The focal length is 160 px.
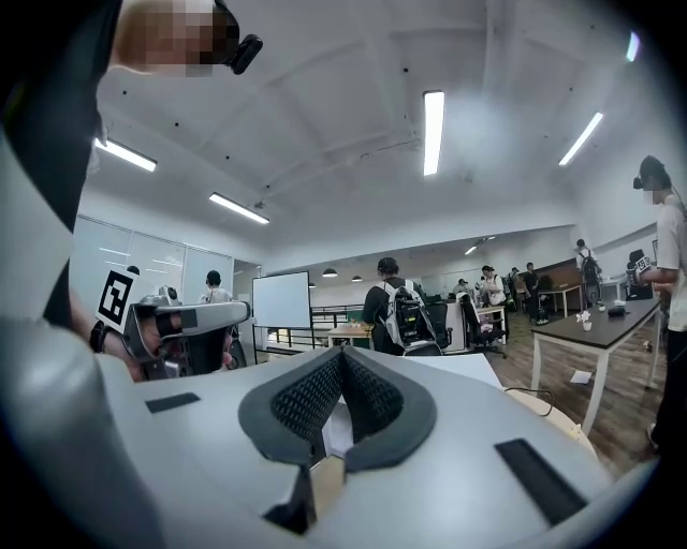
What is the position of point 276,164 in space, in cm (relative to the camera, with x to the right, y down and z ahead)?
(-129.7, -203.0, 261.4)

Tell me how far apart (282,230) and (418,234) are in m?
3.452

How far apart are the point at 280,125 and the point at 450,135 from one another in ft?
8.928

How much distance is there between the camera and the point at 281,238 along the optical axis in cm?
431.5

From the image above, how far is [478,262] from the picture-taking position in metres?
4.787

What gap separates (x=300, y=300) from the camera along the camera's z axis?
2492mm

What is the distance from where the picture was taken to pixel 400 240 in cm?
326.2

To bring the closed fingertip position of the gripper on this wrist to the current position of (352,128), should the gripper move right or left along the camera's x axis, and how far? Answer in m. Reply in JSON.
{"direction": "right", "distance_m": 0.124}

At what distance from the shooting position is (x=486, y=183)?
274.8cm

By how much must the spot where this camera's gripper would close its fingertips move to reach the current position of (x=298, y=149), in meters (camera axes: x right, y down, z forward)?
(-0.794, -2.182, 2.275)

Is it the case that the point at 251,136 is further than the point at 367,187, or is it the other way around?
the point at 367,187

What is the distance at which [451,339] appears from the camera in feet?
7.084

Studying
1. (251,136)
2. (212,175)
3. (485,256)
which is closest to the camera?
(251,136)

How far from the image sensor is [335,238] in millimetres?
3769

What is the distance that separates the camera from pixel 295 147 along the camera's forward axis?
2334 mm

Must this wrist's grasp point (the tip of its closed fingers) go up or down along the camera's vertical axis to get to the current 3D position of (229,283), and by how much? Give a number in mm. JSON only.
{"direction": "down", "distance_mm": 222}

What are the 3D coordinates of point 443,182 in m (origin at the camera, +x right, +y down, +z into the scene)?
(2.219, -2.007, 3.064)

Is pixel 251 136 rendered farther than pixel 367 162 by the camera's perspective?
No

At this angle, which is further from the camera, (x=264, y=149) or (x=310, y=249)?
(x=310, y=249)

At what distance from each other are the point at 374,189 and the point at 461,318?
10.749ft

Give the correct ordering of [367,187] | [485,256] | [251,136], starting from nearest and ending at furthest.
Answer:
[251,136] → [367,187] → [485,256]

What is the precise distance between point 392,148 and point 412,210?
135.7 centimetres

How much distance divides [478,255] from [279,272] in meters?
6.544

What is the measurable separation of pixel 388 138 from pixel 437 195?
5.434 ft

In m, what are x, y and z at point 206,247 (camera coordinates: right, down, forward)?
(-3.040, -0.544, 2.923)

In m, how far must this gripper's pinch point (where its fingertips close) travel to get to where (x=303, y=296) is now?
2.483

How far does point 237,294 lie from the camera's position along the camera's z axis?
161.61 inches
